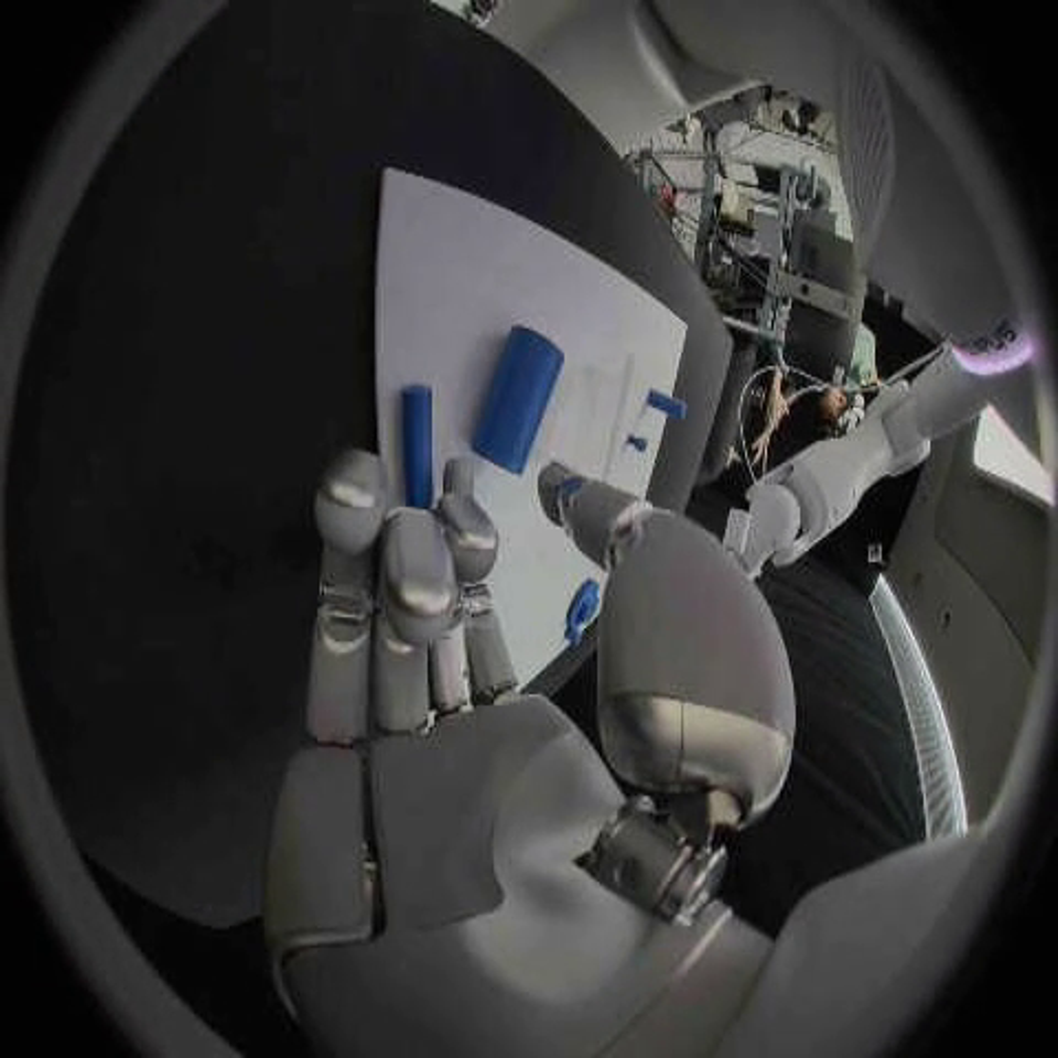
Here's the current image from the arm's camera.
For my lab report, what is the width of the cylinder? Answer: 0.033 m.
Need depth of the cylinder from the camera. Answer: 0.149 m.
